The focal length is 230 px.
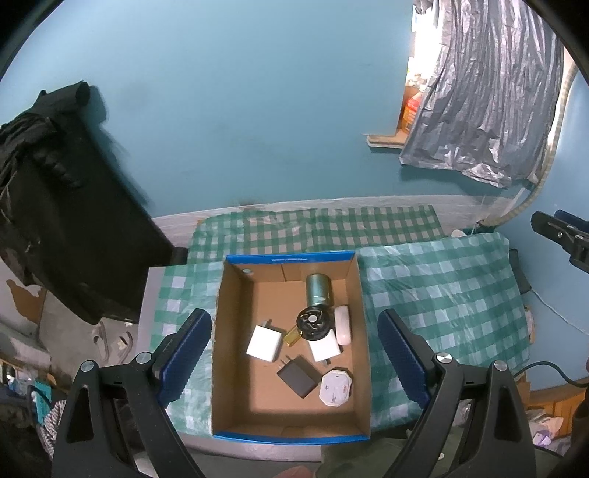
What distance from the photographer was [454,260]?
45.9 cm

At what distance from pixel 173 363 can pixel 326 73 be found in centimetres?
69.8

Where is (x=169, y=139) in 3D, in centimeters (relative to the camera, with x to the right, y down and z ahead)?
(-43.6, -38.0, 64.4)

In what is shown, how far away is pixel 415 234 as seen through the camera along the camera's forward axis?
90.0 cm

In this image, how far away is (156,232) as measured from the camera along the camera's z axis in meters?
1.033

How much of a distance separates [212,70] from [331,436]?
85.7 centimetres

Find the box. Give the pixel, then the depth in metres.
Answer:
[235, 367], 0.369 metres

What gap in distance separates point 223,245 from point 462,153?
1.073m

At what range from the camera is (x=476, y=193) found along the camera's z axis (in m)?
0.889

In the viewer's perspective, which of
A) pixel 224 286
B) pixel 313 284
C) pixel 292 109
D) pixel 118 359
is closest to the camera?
pixel 224 286

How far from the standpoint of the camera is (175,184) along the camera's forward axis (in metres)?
0.831

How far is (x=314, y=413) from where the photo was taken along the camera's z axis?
32.6 cm

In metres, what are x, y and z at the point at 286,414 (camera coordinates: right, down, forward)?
(-0.011, 0.303, 0.327)

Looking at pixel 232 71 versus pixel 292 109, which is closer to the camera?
pixel 232 71

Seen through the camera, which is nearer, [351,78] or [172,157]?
[351,78]

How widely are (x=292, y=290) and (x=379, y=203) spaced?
702mm

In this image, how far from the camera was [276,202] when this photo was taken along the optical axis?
38.21 inches

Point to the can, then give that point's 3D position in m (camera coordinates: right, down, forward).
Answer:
[317, 290], at (0.045, 0.079, 0.413)

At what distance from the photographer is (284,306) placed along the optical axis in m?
0.443
